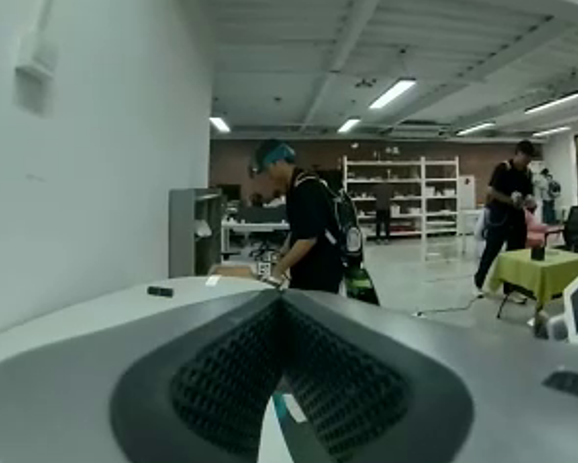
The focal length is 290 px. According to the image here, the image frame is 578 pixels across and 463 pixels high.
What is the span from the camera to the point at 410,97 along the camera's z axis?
3.845 m

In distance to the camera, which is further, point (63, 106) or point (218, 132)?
point (218, 132)

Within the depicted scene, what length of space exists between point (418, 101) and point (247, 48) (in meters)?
2.668

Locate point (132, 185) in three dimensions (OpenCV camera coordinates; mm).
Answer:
(-591, -152, 1040)

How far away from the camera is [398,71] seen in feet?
10.554

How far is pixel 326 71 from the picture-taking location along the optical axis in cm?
307.0

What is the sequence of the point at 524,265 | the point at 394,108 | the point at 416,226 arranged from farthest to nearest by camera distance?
the point at 416,226, the point at 394,108, the point at 524,265

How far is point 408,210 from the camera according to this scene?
191.23 inches

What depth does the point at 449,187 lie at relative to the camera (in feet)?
15.263

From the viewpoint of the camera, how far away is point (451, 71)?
323.3 centimetres

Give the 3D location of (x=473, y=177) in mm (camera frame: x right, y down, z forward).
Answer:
(3092, -765, 4533)

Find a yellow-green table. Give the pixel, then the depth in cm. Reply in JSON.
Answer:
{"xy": [535, 271], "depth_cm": 209.0}

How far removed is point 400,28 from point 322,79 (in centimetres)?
127.3

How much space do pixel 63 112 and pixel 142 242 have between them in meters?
0.665

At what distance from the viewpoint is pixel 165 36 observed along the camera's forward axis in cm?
114.3

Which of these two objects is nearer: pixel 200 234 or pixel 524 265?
pixel 200 234

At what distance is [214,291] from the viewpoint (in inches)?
34.62

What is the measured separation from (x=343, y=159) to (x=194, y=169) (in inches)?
117.49
